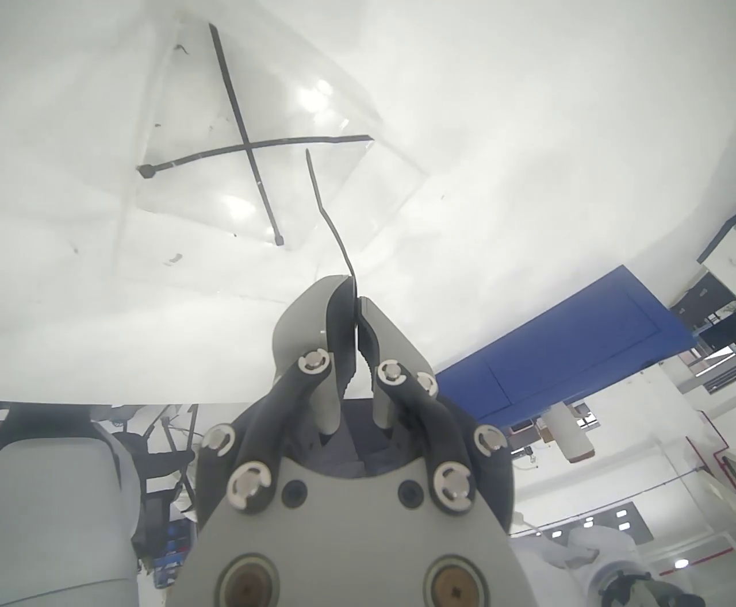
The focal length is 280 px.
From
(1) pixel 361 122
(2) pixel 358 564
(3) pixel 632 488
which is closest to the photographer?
(2) pixel 358 564

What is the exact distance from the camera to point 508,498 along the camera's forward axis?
0.06 m

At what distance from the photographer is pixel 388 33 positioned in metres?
0.10

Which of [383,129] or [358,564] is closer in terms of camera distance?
[358,564]

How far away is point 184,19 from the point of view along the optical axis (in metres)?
0.08

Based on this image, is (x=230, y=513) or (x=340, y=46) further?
(x=340, y=46)

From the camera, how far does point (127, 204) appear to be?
0.12 metres

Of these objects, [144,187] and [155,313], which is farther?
[155,313]

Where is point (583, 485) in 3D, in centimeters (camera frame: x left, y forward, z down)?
(-468.1, 532.3, 377.4)

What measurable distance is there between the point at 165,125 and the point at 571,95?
20.9cm

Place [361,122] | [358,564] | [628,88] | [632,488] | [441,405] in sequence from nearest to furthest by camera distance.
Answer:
[358,564] → [441,405] → [361,122] → [628,88] → [632,488]

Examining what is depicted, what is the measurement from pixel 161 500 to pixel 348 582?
78.22 inches

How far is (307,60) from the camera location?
0.10 metres

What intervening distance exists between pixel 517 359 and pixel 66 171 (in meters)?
0.65

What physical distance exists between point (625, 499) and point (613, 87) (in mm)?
7952

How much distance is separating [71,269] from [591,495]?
8.08 m

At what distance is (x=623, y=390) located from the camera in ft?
17.09

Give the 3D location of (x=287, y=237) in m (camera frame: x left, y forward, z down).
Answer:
(0.042, 0.166, -0.040)

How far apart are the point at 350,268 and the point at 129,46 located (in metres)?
0.16

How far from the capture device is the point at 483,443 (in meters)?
0.07

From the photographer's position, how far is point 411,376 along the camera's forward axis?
0.09 m

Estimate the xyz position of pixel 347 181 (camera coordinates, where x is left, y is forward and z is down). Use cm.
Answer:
(0.5, 14.9, -6.6)

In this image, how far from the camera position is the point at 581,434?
68.5cm
